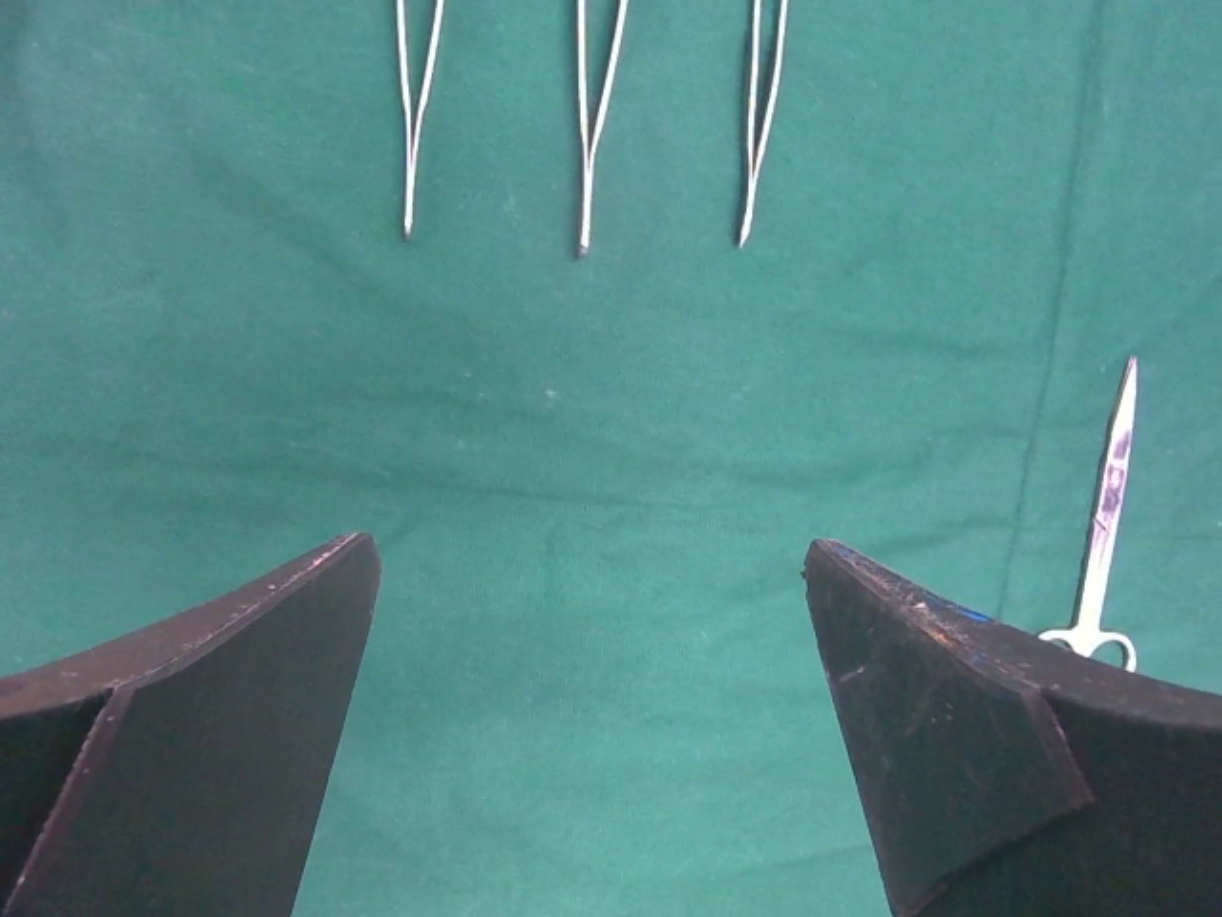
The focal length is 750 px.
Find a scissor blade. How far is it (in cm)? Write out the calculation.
Pixel: (1114, 478)
Edge pixels: (1086, 620), (1136, 361)
Apparent span = sqrt((1136 - 1086)^2 + (620 - 361)^2) = 264 px
Actual span ≈ 10.2 cm
Depth = focal length * actual span / apparent span = 750 * 10.2 / 264 = 29.0 cm
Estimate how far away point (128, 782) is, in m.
0.072
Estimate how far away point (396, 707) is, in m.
0.243
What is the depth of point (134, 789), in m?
0.073
